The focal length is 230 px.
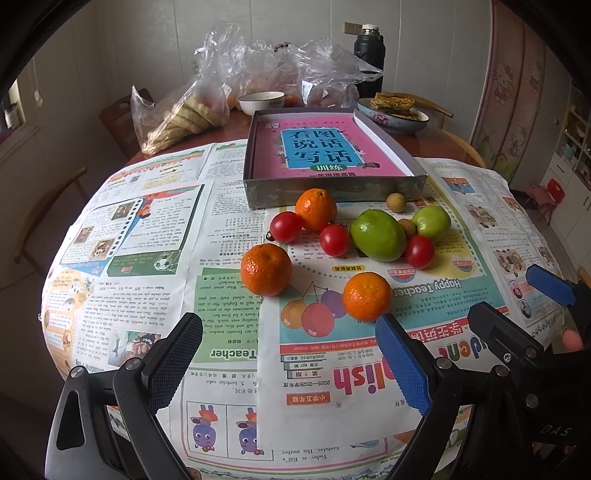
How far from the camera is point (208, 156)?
36.7cm

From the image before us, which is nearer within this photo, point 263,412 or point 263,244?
point 263,412

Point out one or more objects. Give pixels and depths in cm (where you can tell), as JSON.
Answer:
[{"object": "grey box", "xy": [332, 189]}, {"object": "pink-and-blue book", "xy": [317, 149], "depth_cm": 33.8}]

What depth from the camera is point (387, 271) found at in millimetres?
198

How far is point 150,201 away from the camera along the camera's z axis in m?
0.288

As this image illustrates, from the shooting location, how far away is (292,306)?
180mm

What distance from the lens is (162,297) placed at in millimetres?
186

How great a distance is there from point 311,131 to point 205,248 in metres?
0.315

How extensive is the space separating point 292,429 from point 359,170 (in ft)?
1.004

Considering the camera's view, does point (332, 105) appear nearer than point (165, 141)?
No

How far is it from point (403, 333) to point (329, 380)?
0.077 m

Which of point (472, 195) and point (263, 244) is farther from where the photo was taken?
point (472, 195)

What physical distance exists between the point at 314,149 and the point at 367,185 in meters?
0.139

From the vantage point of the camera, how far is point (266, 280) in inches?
6.50

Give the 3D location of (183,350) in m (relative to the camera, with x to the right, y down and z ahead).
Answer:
(-0.048, 0.044, 0.087)

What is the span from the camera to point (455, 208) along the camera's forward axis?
25.6 cm

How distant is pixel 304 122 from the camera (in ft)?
1.412

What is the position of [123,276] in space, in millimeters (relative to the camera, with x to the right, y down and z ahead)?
(-184, 26, 201)
